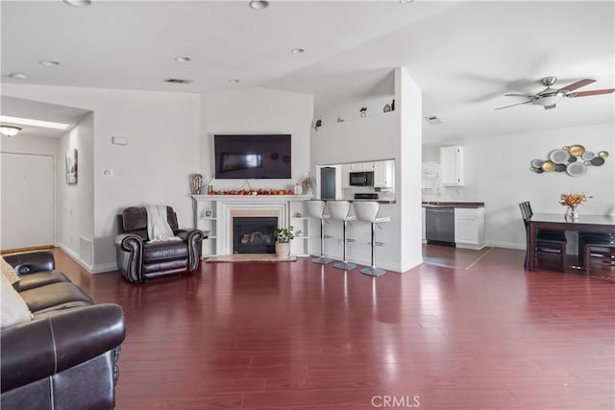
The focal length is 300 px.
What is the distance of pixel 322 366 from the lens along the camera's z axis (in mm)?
2002

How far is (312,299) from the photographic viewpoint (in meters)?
3.28

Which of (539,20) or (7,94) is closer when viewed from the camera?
(539,20)

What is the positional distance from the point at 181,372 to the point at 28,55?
3.89 metres

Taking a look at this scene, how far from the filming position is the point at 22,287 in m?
2.16

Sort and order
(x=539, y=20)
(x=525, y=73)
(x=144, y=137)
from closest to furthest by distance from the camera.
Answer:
(x=539, y=20) → (x=525, y=73) → (x=144, y=137)

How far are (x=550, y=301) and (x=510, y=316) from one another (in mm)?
804

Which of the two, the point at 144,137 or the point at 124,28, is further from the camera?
the point at 144,137

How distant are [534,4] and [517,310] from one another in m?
2.87

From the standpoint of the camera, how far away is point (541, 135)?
6.07m

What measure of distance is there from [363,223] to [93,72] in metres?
4.34

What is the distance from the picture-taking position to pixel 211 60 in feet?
12.8

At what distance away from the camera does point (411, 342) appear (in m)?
2.32

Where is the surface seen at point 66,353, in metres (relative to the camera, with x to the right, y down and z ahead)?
(-1.00, 0.62, 1.26)

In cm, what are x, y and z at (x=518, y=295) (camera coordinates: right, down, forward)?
(240, 103, 343)

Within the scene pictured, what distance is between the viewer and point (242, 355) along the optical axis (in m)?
2.13

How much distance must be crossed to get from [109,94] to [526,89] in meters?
6.43

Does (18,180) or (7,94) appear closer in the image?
(7,94)

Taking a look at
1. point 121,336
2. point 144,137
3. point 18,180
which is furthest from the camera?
point 18,180

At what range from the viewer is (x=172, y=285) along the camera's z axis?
379 cm

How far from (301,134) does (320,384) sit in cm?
439

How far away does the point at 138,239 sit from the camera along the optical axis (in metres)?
3.92

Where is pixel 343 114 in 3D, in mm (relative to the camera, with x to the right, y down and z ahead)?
(741, -1858, 6211)
